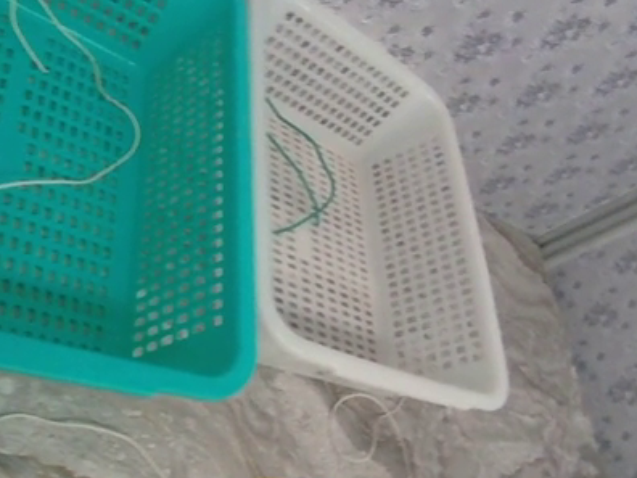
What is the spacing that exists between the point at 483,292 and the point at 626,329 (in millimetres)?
460

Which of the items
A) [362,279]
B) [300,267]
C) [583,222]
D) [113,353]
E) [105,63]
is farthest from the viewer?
[583,222]

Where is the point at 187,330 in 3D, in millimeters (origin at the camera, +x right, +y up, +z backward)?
(-79, -55, -373)

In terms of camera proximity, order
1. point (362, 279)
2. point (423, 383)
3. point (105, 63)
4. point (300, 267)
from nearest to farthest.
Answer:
point (423, 383)
point (105, 63)
point (300, 267)
point (362, 279)

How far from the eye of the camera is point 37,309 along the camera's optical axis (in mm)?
377

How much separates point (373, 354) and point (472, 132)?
33.5 centimetres

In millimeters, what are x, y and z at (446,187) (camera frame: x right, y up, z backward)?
(125, 50, -634)

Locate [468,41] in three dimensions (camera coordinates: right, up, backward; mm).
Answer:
(149, 197, -655)

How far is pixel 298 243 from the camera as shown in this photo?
575 mm

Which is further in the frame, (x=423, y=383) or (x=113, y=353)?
(x=423, y=383)

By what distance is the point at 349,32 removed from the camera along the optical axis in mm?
607

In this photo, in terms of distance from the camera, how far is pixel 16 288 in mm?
376

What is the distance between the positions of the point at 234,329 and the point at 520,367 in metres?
0.522

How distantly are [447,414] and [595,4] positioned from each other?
422 millimetres

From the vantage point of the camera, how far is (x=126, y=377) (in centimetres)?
28.7

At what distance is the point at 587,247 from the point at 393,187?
460 millimetres

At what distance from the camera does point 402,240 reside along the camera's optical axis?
2.090 ft

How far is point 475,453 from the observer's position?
2.074 ft

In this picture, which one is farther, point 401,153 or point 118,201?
point 401,153

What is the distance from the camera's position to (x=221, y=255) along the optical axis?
386 millimetres

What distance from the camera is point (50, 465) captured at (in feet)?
1.129

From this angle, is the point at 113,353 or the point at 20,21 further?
the point at 20,21

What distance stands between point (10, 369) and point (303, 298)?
316 mm
